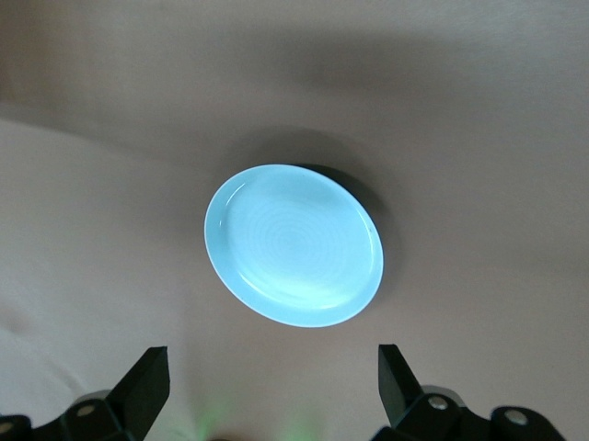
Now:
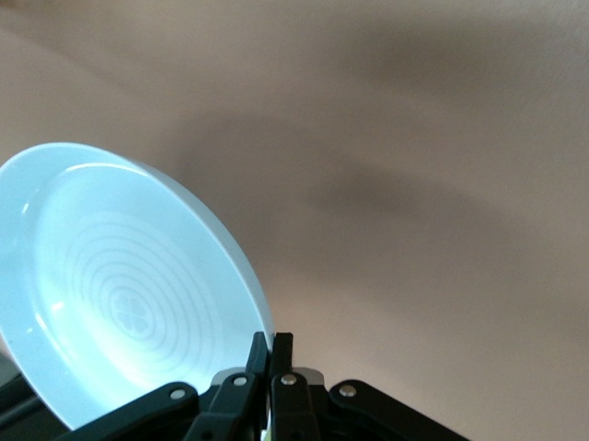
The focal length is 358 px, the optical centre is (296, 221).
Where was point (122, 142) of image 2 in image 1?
[121, 197]
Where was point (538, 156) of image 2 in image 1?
[462, 148]
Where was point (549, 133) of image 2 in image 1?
[465, 130]
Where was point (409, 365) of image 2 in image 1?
[405, 342]
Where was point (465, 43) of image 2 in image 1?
[388, 74]
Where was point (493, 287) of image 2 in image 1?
[455, 258]
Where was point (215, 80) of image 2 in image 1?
[196, 131]
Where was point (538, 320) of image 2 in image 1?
[496, 278]
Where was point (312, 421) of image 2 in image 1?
on the gripper
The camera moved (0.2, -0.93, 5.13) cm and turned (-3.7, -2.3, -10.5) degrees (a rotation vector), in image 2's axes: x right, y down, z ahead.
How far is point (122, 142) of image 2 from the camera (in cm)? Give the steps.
In image 1: (121, 197)
Lens distortion: small
With the camera's turn undone = (121, 197) rotated by (3.7, 2.3, 10.5) degrees = (146, 144)
Parallax in x = 146 - 122 = 24 px
Pixels from centre = 146 - 296 = -150 px
Depth = (focal length * move right - pixels from centre * move ahead) / parallax = (358 * 0.2 - (-150) * 5.13) / 24 = (71.6 - (-769.5)) / 24 = 841.1 / 24 = 35.0 cm
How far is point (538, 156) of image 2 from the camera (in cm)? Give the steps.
In image 1: (462, 148)
Lens distortion: small
With the camera's turn undone = (462, 148) rotated by (3.7, 2.3, 10.5) degrees = (495, 156)
Parallax in x = 495 - 538 = -43 px
Pixels from centre = 495 - 296 = 199 px
Depth = (focal length * move right - pixels from centre * move ahead) / parallax = (358 * 0.2 - 199 * 5.13) / (-43) = (71.6 - 1020.87) / (-43) = -949.27 / (-43) = 22.1 cm
